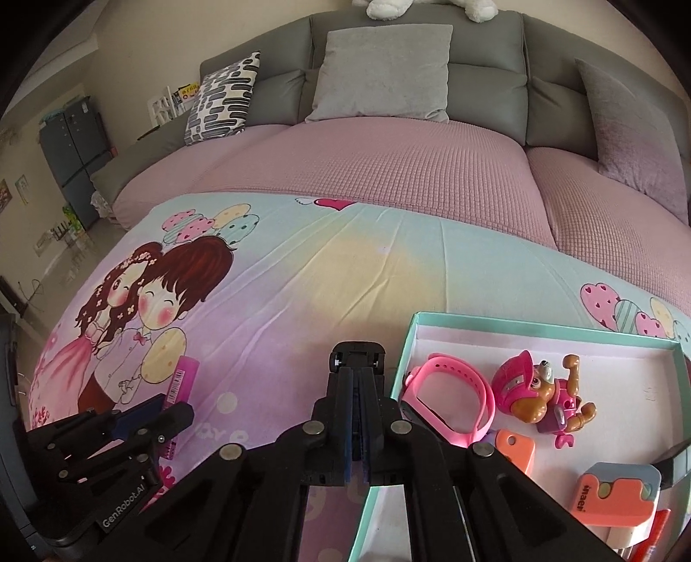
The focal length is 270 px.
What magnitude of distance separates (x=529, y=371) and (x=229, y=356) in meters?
0.213

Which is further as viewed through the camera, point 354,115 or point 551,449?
point 354,115

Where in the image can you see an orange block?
(613, 497)

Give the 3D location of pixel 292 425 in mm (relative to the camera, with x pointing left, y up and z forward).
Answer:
(39, -80, 163)

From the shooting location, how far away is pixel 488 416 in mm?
121

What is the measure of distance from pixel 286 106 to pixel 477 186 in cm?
85.3

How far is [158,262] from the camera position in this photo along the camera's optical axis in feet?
0.958

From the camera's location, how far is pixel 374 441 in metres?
0.076

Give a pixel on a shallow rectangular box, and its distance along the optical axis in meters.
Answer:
[517,326], 0.151 meters

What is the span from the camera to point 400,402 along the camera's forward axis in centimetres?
14.5

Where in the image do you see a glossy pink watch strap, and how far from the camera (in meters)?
(454, 389), 0.158 meters

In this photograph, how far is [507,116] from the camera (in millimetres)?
515

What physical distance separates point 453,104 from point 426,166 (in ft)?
1.344

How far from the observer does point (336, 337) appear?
7.80 inches

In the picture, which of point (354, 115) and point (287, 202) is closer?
point (287, 202)

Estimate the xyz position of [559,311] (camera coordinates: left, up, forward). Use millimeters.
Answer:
(-181, -5, 178)

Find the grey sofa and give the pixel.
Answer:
(475,65)

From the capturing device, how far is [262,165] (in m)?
0.467

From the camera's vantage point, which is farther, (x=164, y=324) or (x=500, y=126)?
(x=500, y=126)

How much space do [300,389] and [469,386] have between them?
4.54 inches

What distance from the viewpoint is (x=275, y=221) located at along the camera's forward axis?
303 millimetres

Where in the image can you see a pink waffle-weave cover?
(389, 164)
